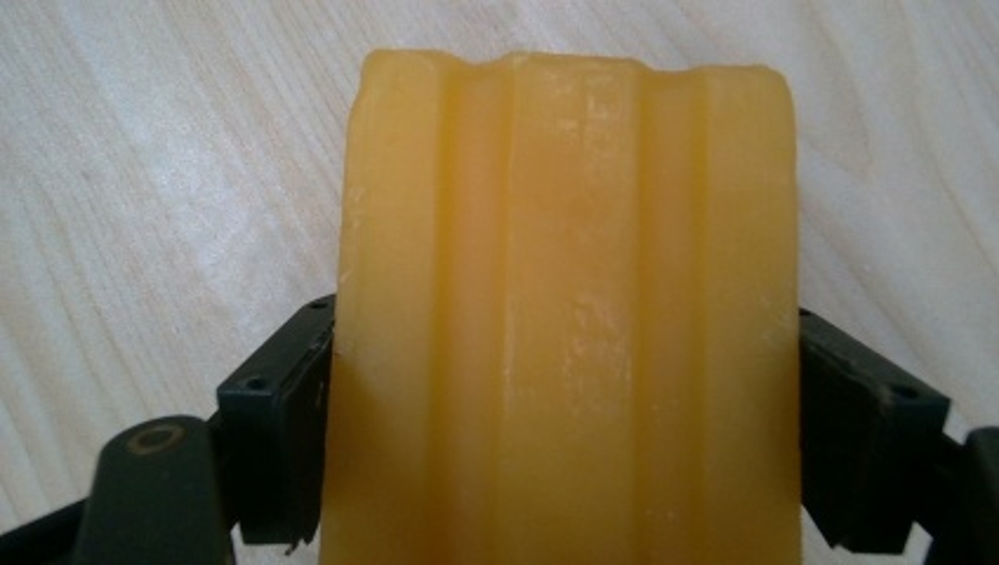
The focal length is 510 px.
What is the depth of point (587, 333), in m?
0.07
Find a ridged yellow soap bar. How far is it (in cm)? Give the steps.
Location: (564, 408)
Edges: (338, 306), (795, 311)
Size in the image = sqrt((795 - 338)^2 + (311 - 306)^2) = 457 px
Physical size: about 6.5 cm
Depth = focal length * physical size / size in the image = 510 * 6.5 / 457 = 7.3 cm
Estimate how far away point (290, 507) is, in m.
0.07
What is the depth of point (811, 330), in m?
0.08
